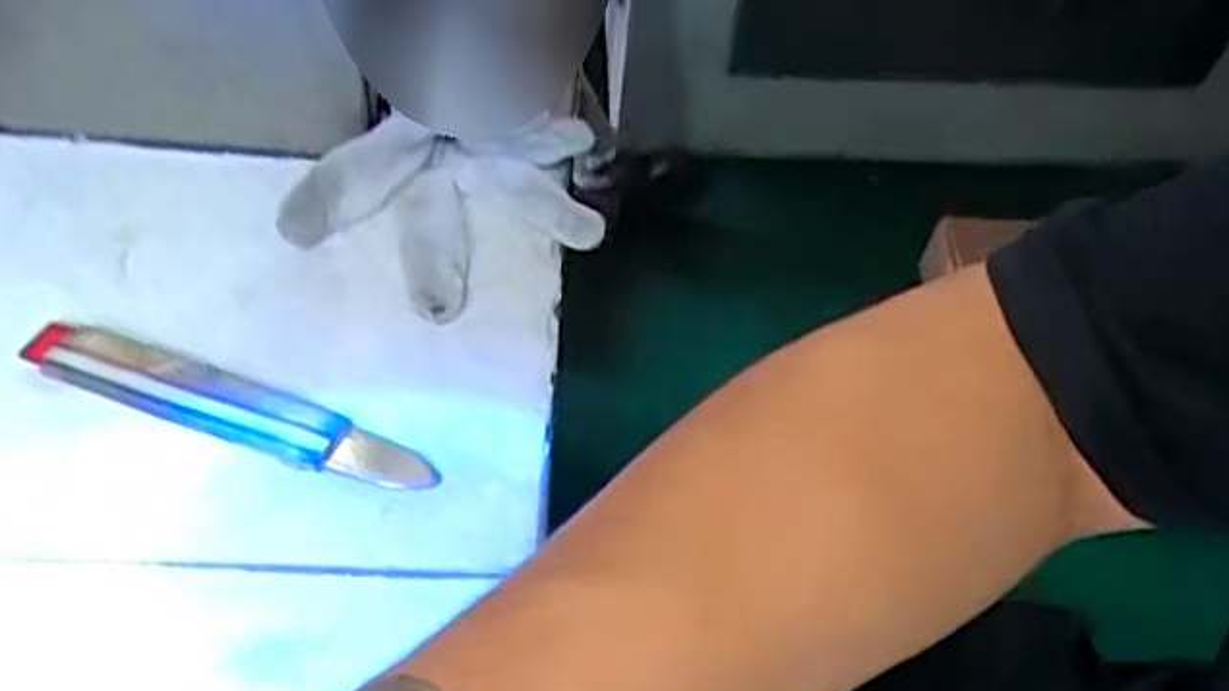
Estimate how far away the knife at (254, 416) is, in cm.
42.5
